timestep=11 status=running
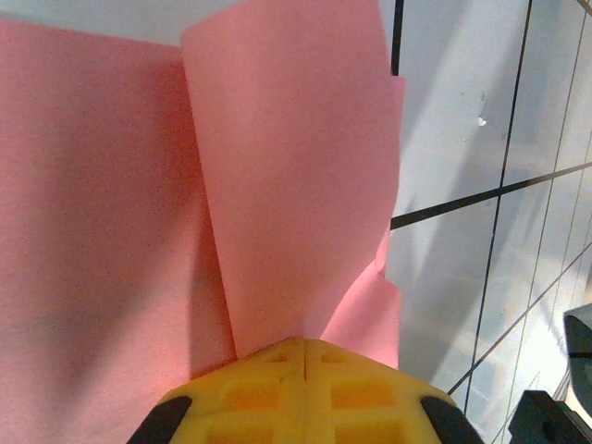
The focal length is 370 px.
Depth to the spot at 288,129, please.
I'd say 7.5 cm.
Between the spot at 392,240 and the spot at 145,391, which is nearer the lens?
Closer: the spot at 145,391
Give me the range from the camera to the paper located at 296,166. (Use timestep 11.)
7.9 cm from the camera.
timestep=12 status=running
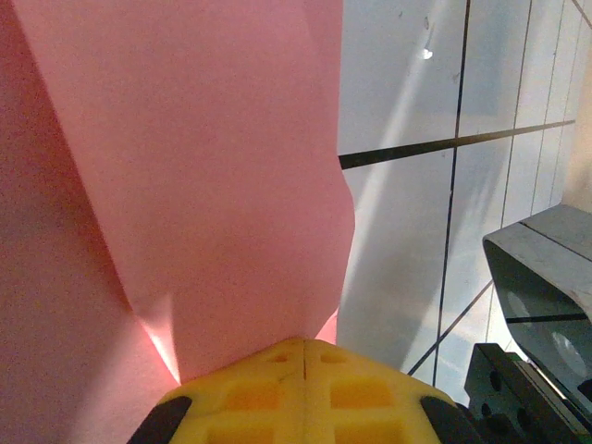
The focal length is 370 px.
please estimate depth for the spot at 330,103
I'd say 8.7 cm.
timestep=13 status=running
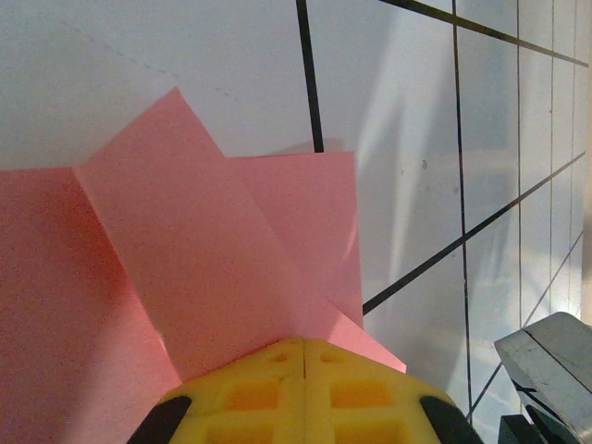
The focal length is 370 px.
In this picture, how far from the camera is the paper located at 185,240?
Around 6.6 cm.
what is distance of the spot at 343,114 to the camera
Its depth is about 10.8 cm.
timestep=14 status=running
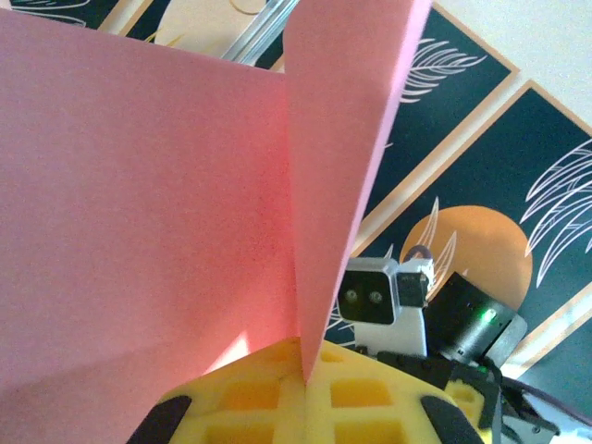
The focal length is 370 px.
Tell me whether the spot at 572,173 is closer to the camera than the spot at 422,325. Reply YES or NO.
NO.
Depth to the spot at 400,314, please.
About 25.0 cm.
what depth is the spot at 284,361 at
Close to 7.8 cm.
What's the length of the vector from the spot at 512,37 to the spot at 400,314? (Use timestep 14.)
My estimate is 63.7 cm.
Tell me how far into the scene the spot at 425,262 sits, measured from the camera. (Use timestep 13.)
Maybe 15.2 cm.
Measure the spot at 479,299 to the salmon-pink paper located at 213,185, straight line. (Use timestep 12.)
My estimate is 22.2 cm.
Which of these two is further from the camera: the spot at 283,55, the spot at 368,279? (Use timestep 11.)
My answer is the spot at 368,279.
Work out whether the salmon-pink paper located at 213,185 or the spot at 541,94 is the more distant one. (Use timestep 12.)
Probably the spot at 541,94.
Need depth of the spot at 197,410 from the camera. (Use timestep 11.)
The camera is 6.1 cm from the spot at 197,410.
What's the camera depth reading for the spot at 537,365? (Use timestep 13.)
The depth is 9.8 cm.
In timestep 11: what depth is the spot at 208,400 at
Around 6.3 cm.
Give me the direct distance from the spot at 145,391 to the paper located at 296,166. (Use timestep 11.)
It comes to 5.3 cm.
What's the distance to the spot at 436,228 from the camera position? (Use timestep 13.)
15.7 cm.
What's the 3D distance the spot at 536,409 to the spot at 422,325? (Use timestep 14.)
It's about 18.2 cm.
